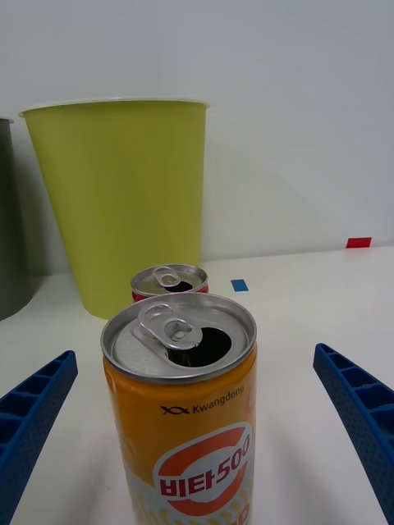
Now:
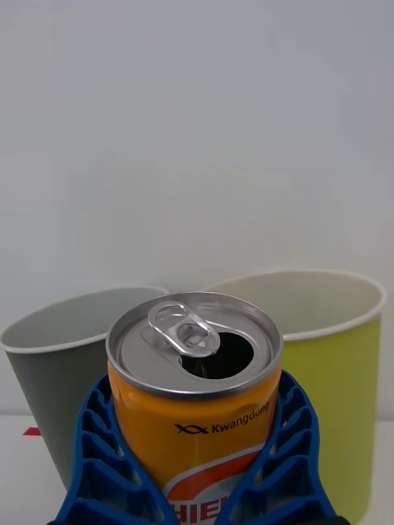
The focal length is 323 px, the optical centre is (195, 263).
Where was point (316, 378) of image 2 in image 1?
[142, 152]
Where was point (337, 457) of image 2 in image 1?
[164, 240]
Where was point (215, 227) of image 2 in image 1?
[64, 60]
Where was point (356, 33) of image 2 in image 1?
out of view
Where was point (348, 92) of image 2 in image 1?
out of view
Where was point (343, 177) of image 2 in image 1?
[186, 22]
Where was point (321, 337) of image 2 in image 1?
[143, 104]
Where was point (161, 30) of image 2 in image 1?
out of view
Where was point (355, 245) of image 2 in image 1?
[196, 94]
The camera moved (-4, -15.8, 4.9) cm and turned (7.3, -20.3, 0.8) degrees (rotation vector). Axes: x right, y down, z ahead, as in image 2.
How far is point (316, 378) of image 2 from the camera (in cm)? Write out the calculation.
Match in image 1: (142, 152)
Lens distortion: small
With the camera's turn undone = (142, 152) rotated by (-7.3, 20.3, -0.8) degrees = (256, 196)
Disparity in y = 196 - 378 = -182 px
Pixels from centre = 196 - 263 = -67 px
Depth = (focal length * move down - pixels from centre * move ahead) / disparity = (323 * (-15.8) - (-67) * 4.9) / (-182) = (-5103.4 - (-328.3)) / (-182) = -4775.1 / (-182) = 26.2 cm
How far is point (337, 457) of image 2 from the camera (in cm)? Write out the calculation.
Match in image 1: (164, 240)
Lens distortion: small
With the camera's turn undone = (164, 240) rotated by (-7.3, 20.3, -0.8) degrees = (281, 281)
Disparity in y = 281 - 457 = -176 px
Pixels from centre = 281 - 263 = 18 px
Depth = (focal length * move down - pixels from centre * move ahead) / disparity = (323 * (-15.8) - 18 * 4.9) / (-176) = (-5103.4 - 88.2) / (-176) = -5191.6 / (-176) = 29.5 cm
